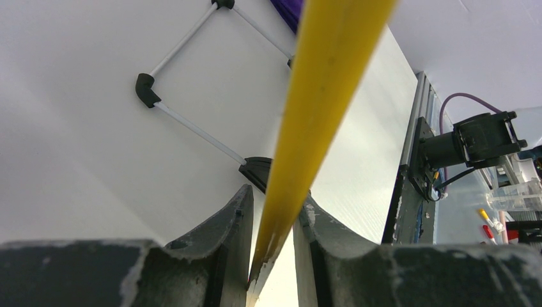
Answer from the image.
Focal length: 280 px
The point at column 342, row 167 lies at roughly 0.355 meters from the camera.
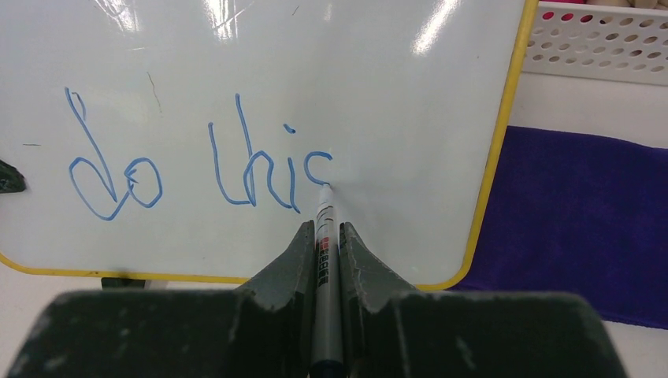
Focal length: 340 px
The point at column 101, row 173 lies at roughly 0.221 meters from the camera.
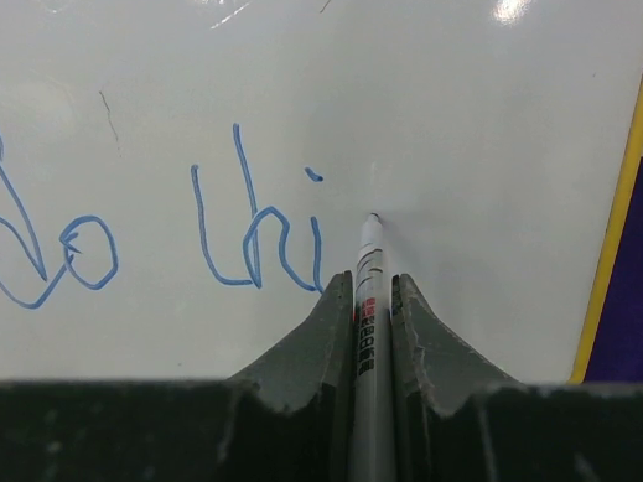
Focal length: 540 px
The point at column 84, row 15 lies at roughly 0.190 meters from the camera.
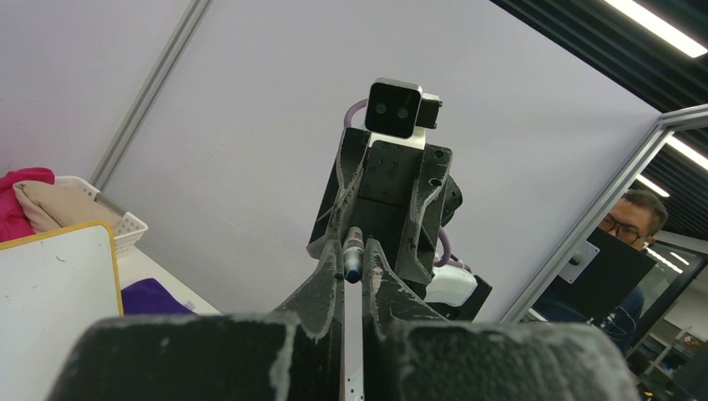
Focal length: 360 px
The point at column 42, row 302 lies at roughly 0.368 meters from the camera.
